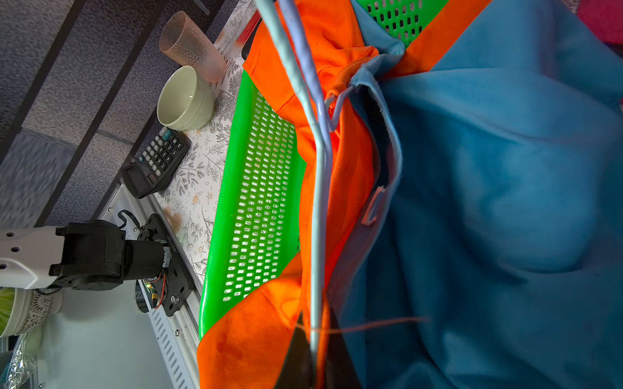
gripper aperture needed for the cup @ (x=187, y=46) (inches)?
=> The cup @ (x=187, y=46) measures 2.7 inches across.
